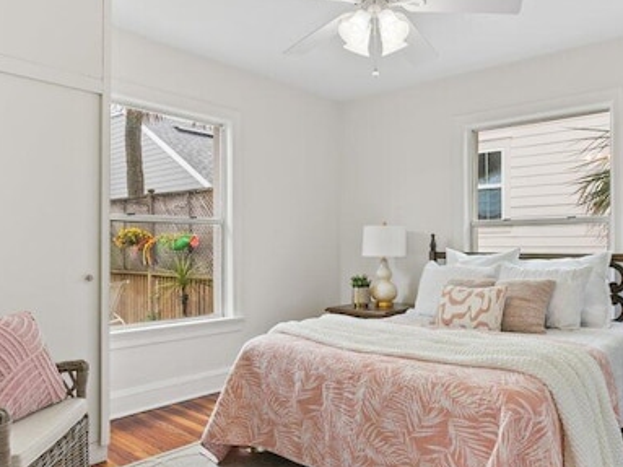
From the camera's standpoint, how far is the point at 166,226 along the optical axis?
4.06m

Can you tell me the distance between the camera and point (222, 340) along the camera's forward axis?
13.9ft

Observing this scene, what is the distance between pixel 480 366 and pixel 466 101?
111 inches

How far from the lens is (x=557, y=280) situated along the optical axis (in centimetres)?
308

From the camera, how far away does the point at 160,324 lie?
3934mm

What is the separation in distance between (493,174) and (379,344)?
7.56 ft

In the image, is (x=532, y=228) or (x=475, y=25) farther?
(x=532, y=228)

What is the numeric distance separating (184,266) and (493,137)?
267 cm

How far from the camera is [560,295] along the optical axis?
3.02m

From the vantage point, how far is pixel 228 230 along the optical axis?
4.31 m

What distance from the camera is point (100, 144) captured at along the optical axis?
2.91m

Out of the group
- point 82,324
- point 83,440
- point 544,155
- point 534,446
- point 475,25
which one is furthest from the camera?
point 544,155

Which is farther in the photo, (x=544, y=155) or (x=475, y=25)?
(x=544, y=155)

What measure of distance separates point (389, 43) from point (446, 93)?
180cm

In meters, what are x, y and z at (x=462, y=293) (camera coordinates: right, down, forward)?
(0.91, 0.36, 3.10)

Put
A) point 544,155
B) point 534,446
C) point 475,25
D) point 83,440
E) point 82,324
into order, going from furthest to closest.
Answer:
1. point 544,155
2. point 475,25
3. point 82,324
4. point 83,440
5. point 534,446

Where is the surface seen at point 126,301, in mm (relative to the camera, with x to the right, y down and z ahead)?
(-1297, 485, 3845)

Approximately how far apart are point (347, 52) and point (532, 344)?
101 inches

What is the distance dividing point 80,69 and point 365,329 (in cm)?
201

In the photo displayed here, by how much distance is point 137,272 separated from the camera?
3.93 meters

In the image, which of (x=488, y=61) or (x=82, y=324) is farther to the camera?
(x=488, y=61)

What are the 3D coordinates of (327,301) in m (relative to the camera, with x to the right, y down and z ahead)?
(0.17, 0.66, 5.08)

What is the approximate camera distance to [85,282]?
2.84 meters
